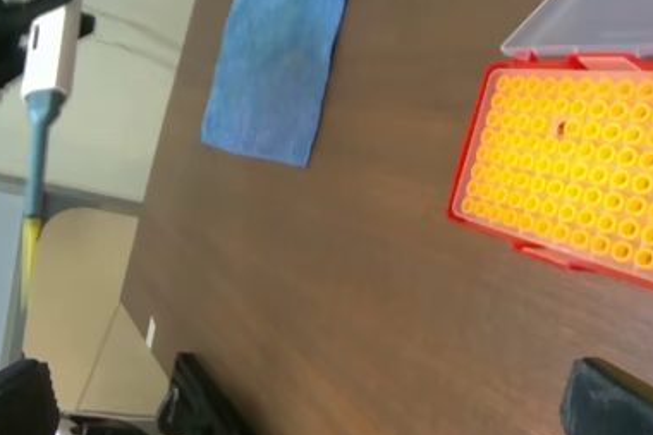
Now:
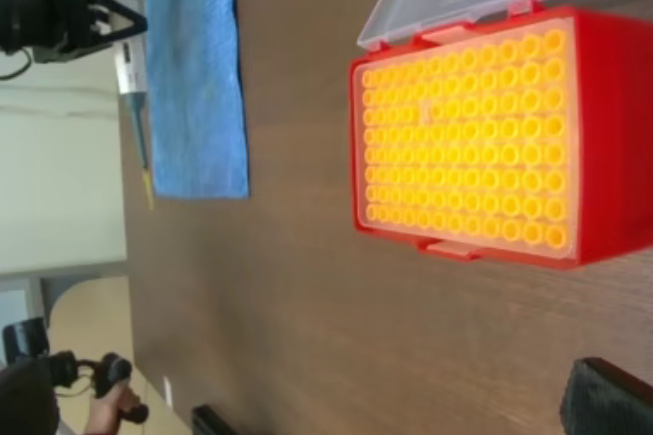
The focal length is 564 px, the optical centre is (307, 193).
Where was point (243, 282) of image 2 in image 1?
[272, 246]
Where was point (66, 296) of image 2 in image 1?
[63, 215]
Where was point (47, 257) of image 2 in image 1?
[54, 174]
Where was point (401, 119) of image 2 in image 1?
[530, 127]
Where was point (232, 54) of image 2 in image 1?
[333, 29]
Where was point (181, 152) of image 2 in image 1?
[242, 108]
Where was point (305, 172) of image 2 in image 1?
[377, 158]
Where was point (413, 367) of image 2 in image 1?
[439, 364]
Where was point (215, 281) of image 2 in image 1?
[241, 238]
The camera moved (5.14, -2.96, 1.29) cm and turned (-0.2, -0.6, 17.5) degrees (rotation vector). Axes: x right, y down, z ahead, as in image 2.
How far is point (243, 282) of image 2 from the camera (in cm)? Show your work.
Match in image 1: (272, 246)
Lens distortion: small
Without the rotation = (272, 246) rotated by (0.2, 0.6, -17.5) degrees = (295, 251)
Shift in x = 295 - 243 = 52 px
Pixels from centre = 295 - 307 = -12 px
Depth = (focal length × move right - pixels from centre × move ahead) / shift = (564 × 5.14 - (-12) × 1.29) / 52 = (2898.96 - (-15.48)) / 52 = 2914.44 / 52 = 56.0 cm
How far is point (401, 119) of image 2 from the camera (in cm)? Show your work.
Match in image 1: (530, 127)
Lens distortion: small
Without the rotation = (530, 127) rotated by (0.2, 0.6, -17.5) degrees = (506, 60)
Shift in x = 506 - 401 = 105 px
Pixels from centre = 506 - 307 = 199 px
Depth = (focal length × move right - pixels from centre × move ahead) / shift = (564 × 5.14 - 199 × 1.29) / 105 = (2898.96 - 256.71) / 105 = 2642.25 / 105 = 25.2 cm
